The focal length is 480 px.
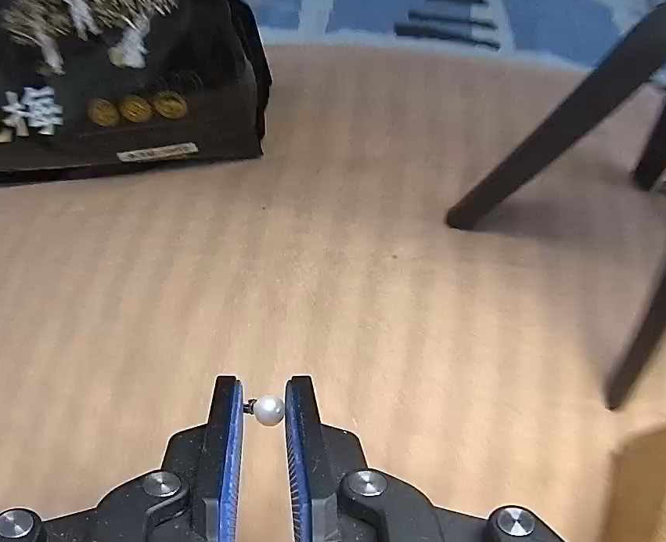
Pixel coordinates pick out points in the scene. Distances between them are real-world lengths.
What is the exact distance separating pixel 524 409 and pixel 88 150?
0.849ft

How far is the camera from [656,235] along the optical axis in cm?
22.4

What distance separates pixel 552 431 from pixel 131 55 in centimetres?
25.6

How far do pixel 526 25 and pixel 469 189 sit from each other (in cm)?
19.4

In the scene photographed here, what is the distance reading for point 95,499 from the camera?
0.582ft

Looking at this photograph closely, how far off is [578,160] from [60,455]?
31.4 cm

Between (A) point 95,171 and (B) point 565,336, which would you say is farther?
(A) point 95,171

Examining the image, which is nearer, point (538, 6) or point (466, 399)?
point (466, 399)

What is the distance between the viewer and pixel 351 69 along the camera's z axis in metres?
0.29

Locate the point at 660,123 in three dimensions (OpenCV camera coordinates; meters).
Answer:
(0.161, -0.068, 0.185)

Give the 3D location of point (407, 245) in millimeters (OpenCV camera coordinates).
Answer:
(36, -12, 230)

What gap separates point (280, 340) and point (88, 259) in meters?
0.12

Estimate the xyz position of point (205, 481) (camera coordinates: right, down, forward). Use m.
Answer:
(-0.022, 0.038, 0.078)

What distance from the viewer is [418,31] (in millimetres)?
327

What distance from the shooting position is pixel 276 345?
21.0 cm

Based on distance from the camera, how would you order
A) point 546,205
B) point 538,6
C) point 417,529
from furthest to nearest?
point 538,6, point 546,205, point 417,529

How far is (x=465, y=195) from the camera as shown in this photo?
24.2cm

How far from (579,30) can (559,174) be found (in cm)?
18.3

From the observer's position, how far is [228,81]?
0.21 metres

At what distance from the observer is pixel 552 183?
243mm

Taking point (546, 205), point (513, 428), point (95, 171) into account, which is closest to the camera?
point (513, 428)

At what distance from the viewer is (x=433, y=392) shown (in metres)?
0.20

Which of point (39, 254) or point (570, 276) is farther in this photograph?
point (39, 254)
